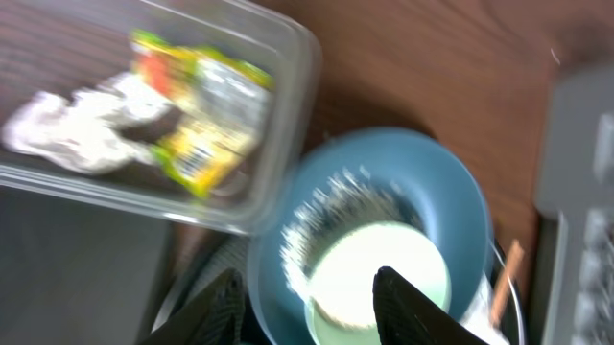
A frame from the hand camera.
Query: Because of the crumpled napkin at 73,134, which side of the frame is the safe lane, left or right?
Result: right
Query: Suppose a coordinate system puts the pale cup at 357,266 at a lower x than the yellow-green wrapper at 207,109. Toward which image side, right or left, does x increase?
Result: left
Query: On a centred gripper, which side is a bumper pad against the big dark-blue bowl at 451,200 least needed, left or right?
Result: left
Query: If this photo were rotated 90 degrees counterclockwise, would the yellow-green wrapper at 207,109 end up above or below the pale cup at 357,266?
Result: below
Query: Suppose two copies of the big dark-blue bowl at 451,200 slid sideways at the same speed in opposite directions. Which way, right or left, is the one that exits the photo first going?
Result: right
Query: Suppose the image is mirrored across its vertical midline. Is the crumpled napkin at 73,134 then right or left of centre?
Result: right
